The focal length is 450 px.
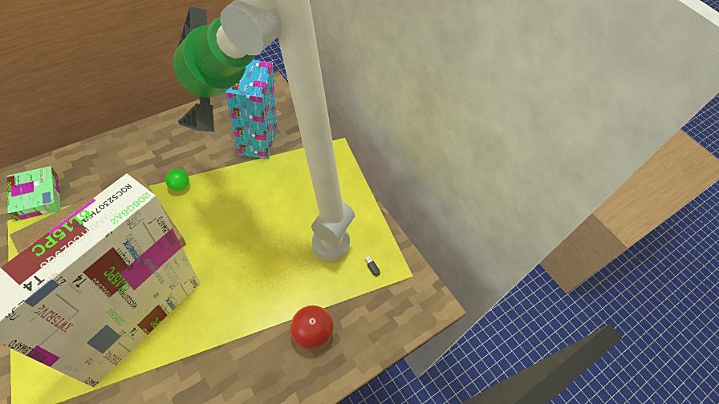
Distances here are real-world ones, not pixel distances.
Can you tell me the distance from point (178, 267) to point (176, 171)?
0.237 m

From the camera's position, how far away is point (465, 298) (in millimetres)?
985

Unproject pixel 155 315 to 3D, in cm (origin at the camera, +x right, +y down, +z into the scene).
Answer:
(-32.3, 17.9, 71.1)

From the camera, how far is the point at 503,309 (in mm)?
1664

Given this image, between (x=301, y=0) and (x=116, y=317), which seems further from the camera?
(x=116, y=317)

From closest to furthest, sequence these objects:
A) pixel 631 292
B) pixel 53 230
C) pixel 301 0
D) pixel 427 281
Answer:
pixel 301 0
pixel 53 230
pixel 427 281
pixel 631 292

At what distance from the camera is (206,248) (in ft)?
2.684

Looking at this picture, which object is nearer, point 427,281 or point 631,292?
point 427,281

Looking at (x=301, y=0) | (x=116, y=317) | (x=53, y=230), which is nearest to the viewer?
(x=301, y=0)

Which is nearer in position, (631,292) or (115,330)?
(115,330)

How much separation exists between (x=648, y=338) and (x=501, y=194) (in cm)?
135.6

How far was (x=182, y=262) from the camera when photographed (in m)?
0.690

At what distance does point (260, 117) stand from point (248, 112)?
0.023m

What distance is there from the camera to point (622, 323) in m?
1.684

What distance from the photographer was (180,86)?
1193mm

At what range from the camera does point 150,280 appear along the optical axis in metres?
0.643

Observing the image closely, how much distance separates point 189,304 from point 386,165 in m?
0.509

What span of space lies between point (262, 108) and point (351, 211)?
0.826ft

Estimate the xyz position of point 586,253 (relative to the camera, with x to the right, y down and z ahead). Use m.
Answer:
(0.780, 0.178, 1.548)

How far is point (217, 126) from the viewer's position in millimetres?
975

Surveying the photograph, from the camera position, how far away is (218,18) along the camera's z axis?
1.679 ft

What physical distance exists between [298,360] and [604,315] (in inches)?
55.66

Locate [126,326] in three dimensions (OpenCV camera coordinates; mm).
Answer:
(-341, 182, 658)
